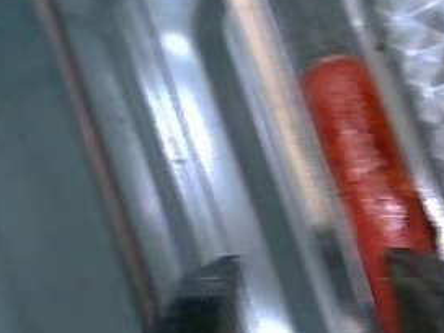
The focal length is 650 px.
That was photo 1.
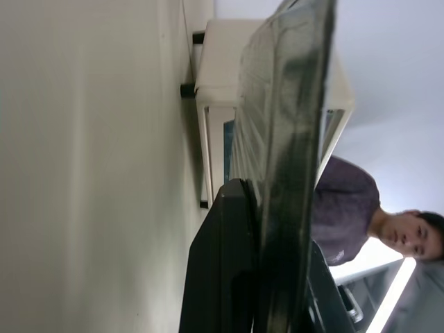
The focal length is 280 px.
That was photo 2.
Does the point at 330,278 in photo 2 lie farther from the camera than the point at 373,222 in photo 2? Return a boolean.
False
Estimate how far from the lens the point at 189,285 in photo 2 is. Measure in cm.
6.0
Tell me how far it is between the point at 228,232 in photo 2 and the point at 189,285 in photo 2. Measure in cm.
1.5
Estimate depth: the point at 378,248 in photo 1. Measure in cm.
10.2
